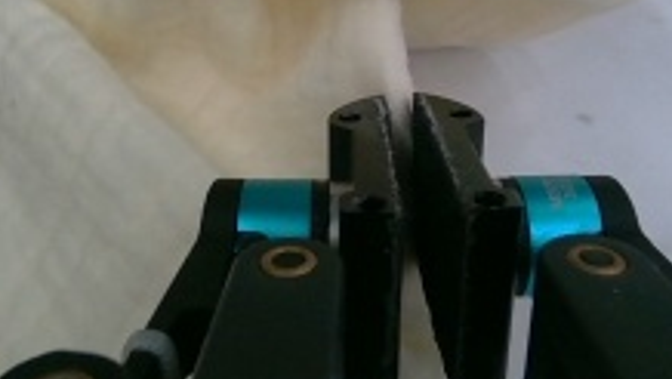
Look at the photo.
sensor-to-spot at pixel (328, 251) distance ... 3 in.
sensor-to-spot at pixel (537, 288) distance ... 3 in.
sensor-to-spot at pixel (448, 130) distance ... 4 in.
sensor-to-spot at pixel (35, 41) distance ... 6 in.
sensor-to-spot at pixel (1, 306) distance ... 5 in.
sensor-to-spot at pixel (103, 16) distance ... 6 in.
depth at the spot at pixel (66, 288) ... 5 in.
